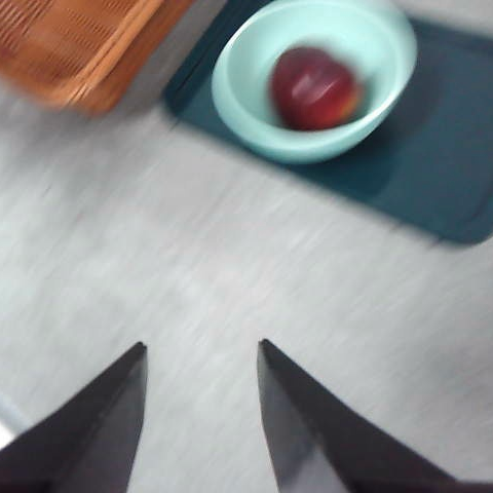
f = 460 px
L/R of the bowl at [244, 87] w.r.t. gripper	right
the bowl range from camera (mm)	333
lateral correction for the plum	right
